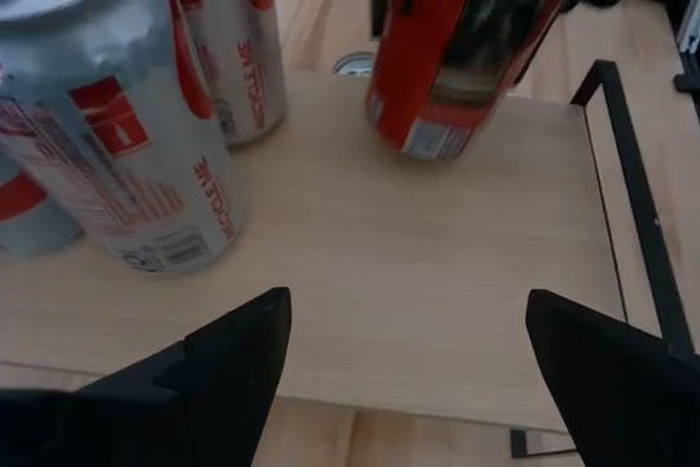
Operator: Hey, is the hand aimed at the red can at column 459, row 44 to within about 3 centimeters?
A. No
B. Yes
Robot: A. No
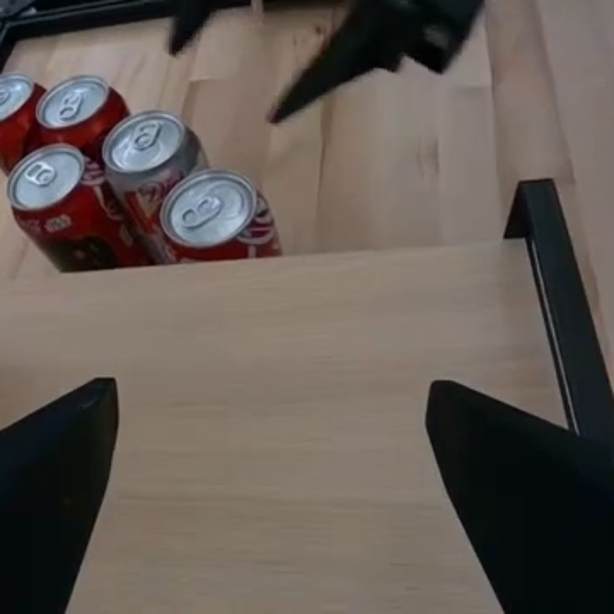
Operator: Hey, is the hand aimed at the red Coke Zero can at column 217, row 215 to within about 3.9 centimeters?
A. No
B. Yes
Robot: B. Yes
